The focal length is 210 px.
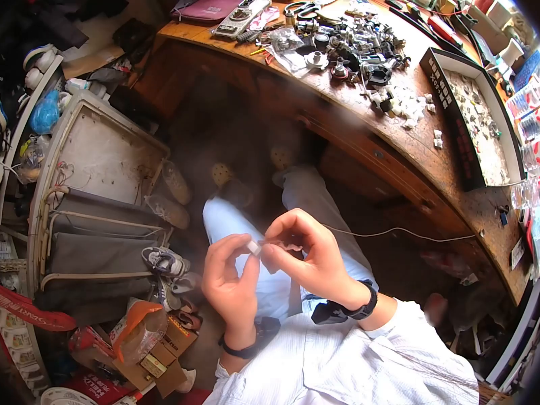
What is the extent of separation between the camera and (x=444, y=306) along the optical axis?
86.9 cm

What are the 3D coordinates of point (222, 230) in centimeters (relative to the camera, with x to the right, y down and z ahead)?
(-12.6, 7.6, 54.4)

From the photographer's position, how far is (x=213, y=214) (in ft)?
1.839

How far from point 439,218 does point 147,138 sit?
4.080 ft

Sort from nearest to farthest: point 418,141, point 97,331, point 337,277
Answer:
point 337,277 < point 418,141 < point 97,331

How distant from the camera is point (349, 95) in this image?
31.2 cm

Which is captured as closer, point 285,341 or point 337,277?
point 337,277

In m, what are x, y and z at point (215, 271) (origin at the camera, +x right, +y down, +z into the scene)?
(-0.063, 0.081, 0.230)

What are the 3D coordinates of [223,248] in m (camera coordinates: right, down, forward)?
(-0.054, 0.054, 0.234)

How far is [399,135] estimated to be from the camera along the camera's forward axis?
293mm

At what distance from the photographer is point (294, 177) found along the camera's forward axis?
549mm

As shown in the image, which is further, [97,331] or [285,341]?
[97,331]

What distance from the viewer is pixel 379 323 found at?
10.63 inches

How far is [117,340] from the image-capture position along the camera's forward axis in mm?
568

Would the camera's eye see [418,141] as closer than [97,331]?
Yes

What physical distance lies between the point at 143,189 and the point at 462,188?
135.4cm

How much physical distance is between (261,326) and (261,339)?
0.028 m

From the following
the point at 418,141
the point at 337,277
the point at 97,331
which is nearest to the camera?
the point at 337,277

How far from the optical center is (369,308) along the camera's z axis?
0.814ft

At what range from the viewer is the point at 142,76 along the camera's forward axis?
75.8cm

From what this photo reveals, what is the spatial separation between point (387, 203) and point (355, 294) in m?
0.690

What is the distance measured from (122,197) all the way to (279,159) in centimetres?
86.5

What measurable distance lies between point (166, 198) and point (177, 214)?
111 millimetres
